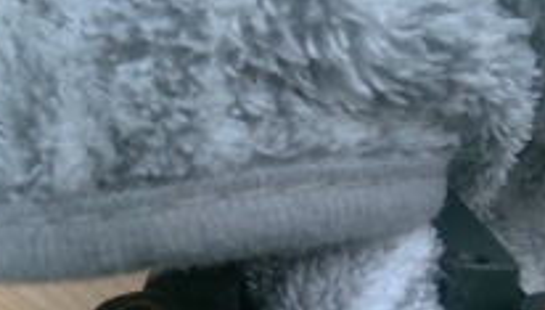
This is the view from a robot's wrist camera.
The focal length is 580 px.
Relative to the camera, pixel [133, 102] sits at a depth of 0.07 m.
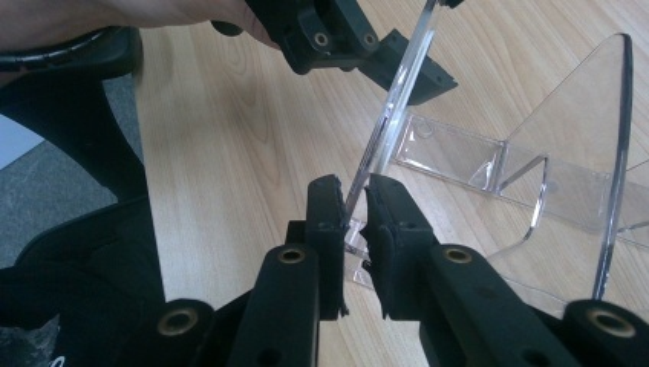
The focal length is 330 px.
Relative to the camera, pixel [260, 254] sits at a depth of 0.24 m.
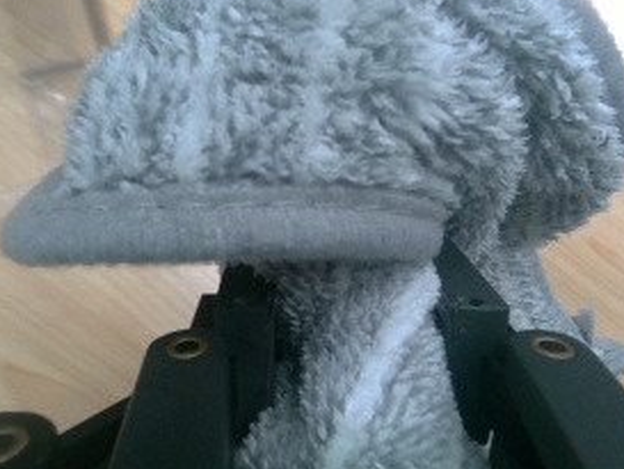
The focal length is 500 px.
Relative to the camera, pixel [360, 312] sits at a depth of 0.08 m.
